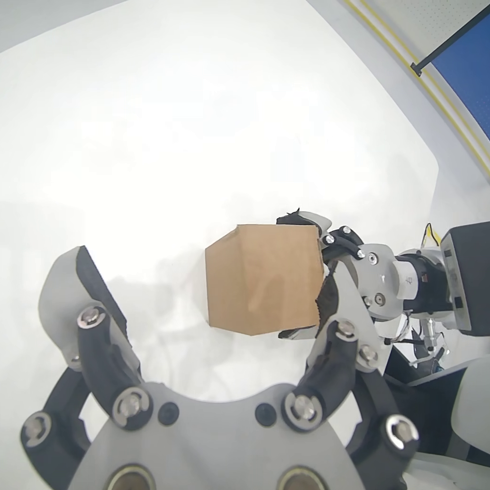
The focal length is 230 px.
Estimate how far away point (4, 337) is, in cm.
16.2
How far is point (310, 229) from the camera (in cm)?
18.7
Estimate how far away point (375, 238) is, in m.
0.36
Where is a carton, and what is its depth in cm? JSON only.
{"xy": [261, 280], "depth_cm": 16.8}
